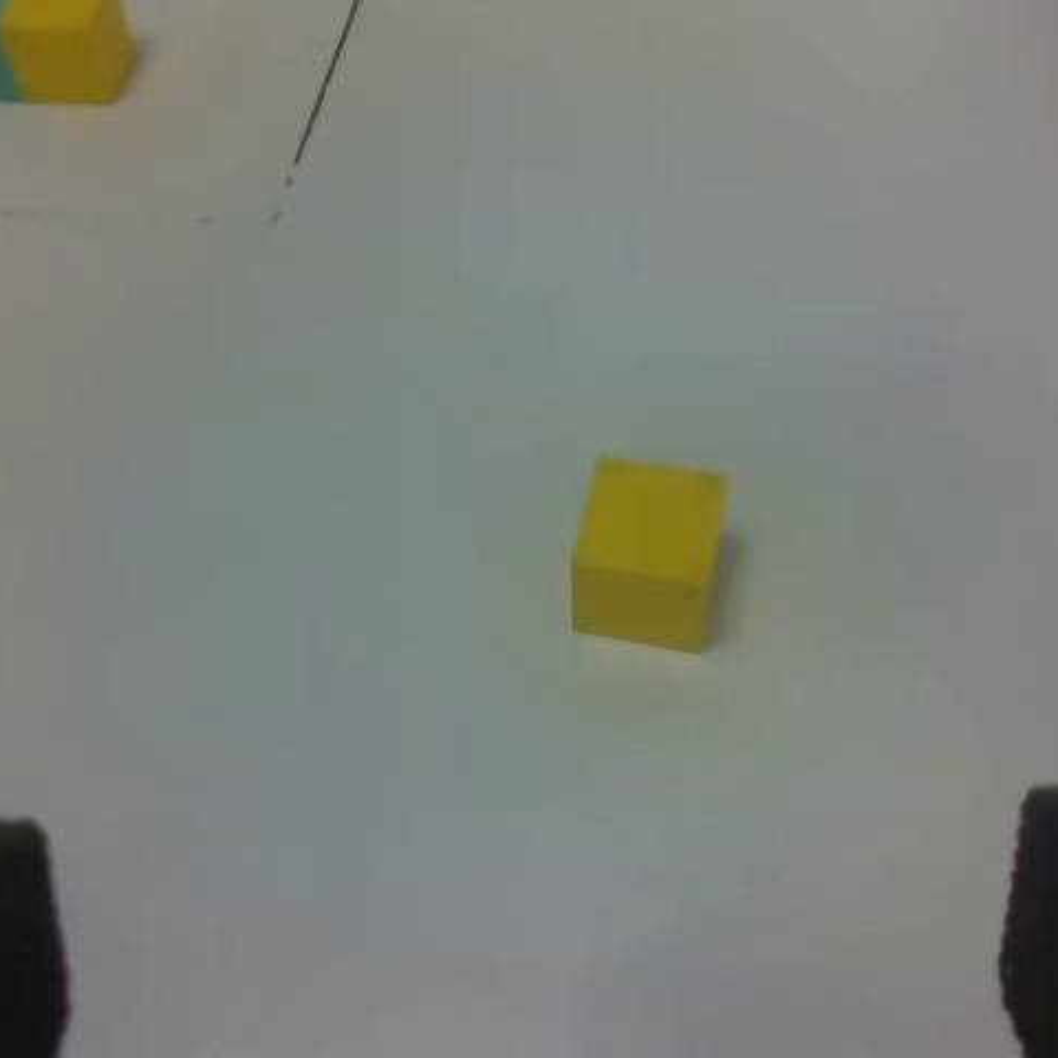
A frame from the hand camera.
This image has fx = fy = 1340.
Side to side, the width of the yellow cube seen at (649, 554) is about 1.6 in.
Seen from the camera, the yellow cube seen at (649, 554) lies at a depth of 15.3 in.
